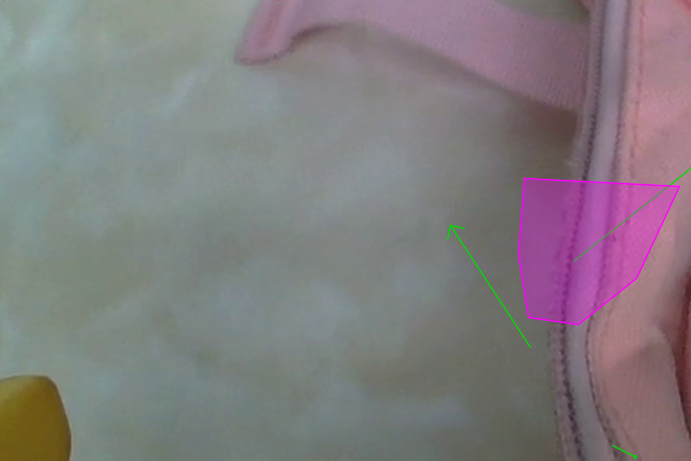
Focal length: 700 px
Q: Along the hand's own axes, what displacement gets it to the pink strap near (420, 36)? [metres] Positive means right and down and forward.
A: [0.002, -0.018, 0.124]
